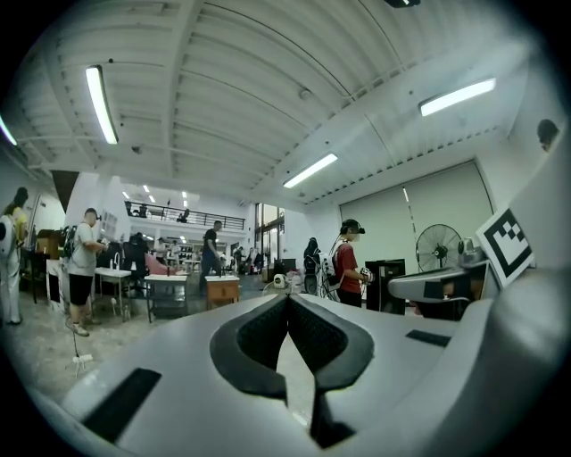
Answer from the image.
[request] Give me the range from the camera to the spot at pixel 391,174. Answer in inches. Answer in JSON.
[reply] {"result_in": 96.1}
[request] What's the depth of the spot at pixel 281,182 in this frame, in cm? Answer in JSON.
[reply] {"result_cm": 300.8}
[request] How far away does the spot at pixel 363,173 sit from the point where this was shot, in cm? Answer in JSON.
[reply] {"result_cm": 267.7}
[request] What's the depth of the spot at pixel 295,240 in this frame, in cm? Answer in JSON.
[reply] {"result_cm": 464.9}
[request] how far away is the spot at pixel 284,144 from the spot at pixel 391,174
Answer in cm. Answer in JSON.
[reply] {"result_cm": 241.5}
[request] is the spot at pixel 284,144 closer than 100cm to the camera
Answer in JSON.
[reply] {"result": false}
